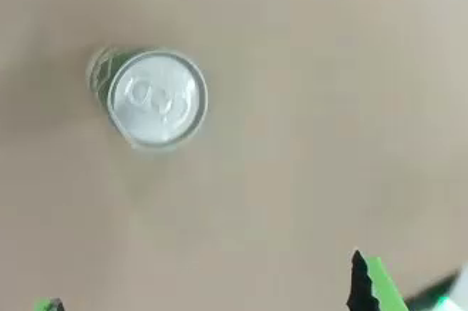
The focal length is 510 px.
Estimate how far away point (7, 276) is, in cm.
40.0
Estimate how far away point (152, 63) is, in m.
0.26
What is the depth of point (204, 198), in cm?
43.2
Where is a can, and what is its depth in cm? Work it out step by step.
Position in the image: (150, 88)
Endpoints: (147, 48), (147, 148)
Size in the image = 148 - 48 = 100 px
True size ≈ 5.2 cm
Depth = focal length · true size / size in the image = 510 · 5.2 / 100 = 26.5 cm
